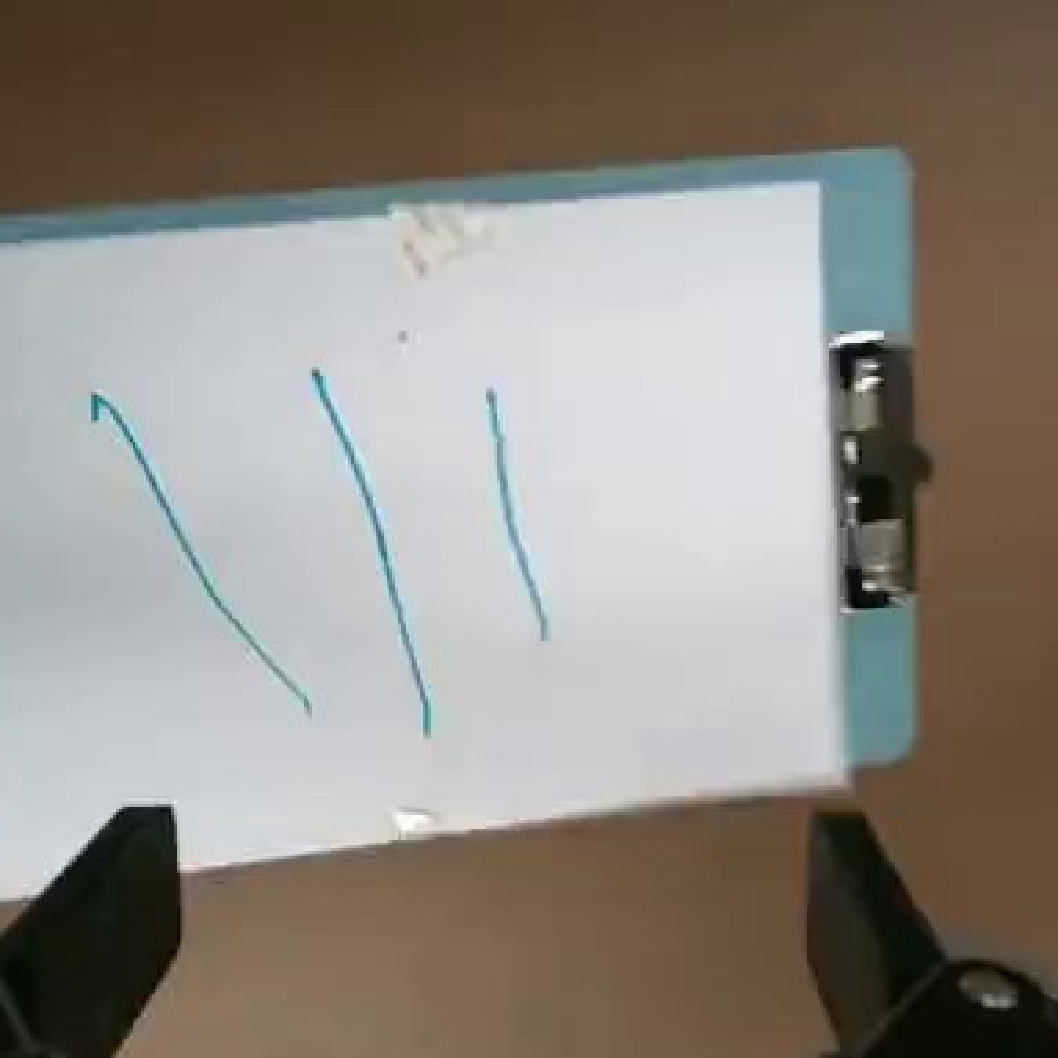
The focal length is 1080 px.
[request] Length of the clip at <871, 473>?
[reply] 9.8 cm.
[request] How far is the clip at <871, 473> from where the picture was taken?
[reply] 37.7 cm.
